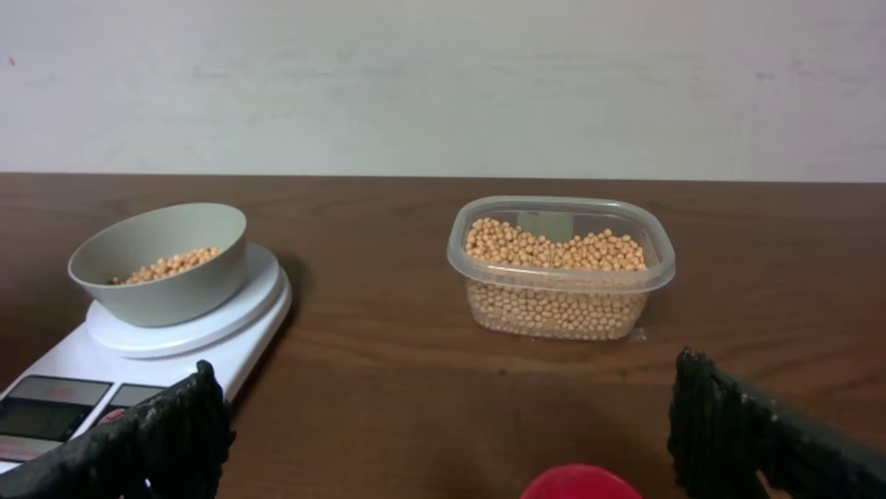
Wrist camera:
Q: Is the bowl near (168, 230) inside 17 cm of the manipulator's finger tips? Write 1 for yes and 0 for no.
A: 0
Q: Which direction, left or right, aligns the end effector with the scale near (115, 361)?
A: left
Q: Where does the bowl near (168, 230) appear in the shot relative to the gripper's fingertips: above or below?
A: above
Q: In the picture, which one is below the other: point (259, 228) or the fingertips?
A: the fingertips
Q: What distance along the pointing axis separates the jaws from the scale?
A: 18.0 cm
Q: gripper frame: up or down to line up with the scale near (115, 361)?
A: down
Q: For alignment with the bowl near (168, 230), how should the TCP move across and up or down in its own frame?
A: 23.0 cm left; 7.3 cm down
